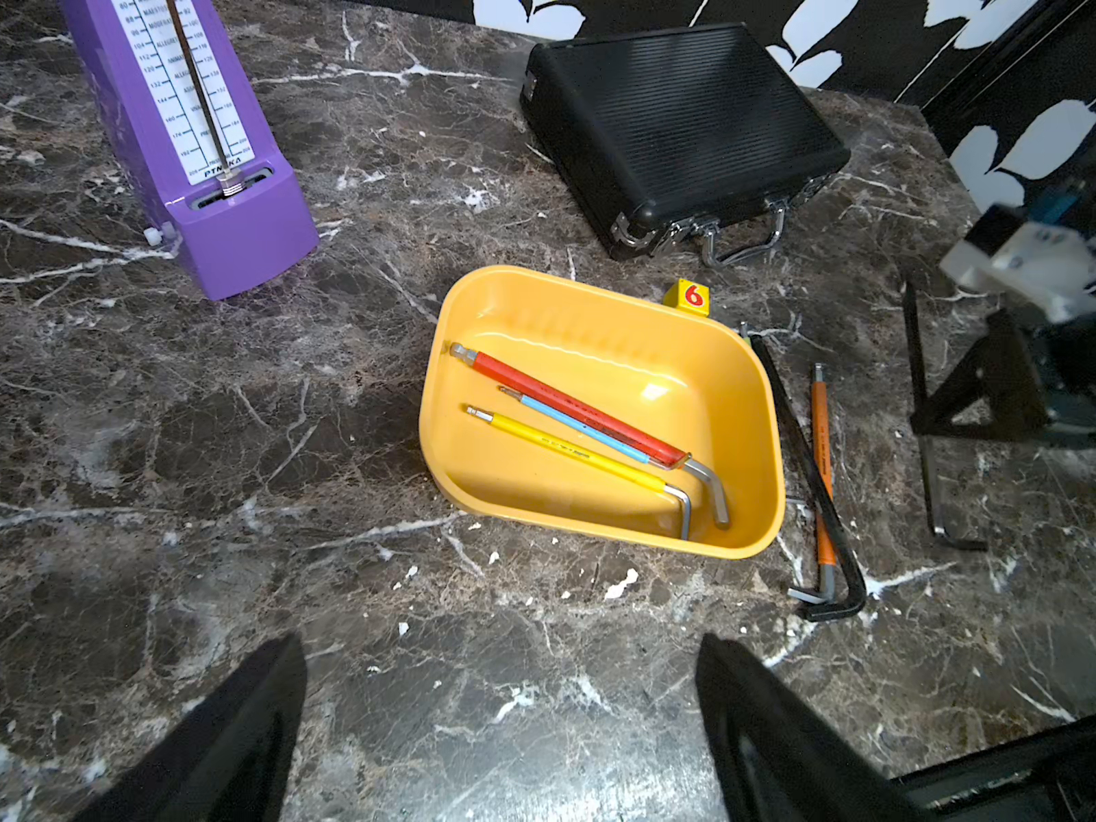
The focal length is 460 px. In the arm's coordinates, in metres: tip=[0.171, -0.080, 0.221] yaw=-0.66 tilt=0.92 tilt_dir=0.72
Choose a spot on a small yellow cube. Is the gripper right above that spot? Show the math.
Small yellow cube: pixel (689, 295)
Spot straight below the gripper: (428, 637)
Offset right in the picture ~ 0.200 m
Offset up in the picture ~ 0.243 m
Picture right, in the arm's axes = (cos(yaw), sin(yaw)) = (cos(-0.66), sin(-0.66)) = (0.790, -0.613)
Picture up, in the arm's axes = (-sin(yaw), cos(yaw)) = (0.613, 0.790)
Move = offset right * picture right + offset up * picture up = 0.200 * (0.790, -0.613) + 0.243 * (0.613, 0.790) = (0.307, 0.069) m
New position = tip + move = (0.171, -0.080) + (0.307, 0.069) = (0.478, -0.011) m
Length of the move = sqrt(0.307**2 + 0.069**2) = 0.315 m
Lined up (within 0.02 m)? 0.315 >= 0.02, so no
